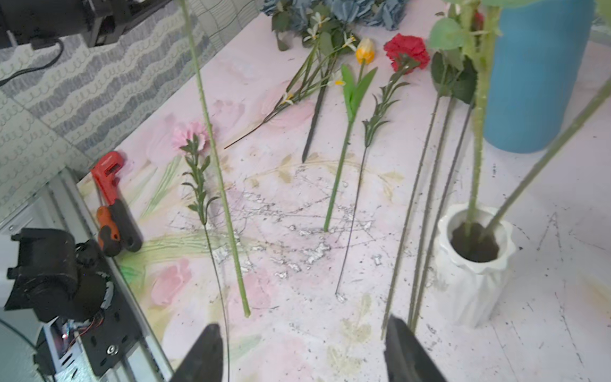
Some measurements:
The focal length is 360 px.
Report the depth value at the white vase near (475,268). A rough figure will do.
26 centimeters.
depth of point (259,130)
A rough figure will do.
62 centimeters.
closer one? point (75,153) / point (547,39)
Point (547,39).
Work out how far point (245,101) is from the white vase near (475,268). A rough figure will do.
50 centimeters.
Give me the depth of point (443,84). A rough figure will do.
51 centimeters.
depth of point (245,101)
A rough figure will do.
66 centimeters.
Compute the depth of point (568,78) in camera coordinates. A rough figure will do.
37 centimeters.
